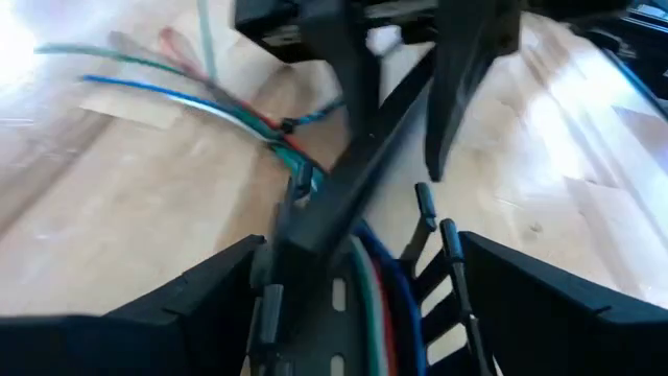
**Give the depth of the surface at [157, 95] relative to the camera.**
177 millimeters

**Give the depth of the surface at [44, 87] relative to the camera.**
164 millimeters

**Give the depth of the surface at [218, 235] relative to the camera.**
132 millimeters

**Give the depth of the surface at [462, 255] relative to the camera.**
103 millimeters

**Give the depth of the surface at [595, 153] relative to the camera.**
237 millimeters

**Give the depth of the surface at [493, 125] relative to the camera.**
231 millimeters

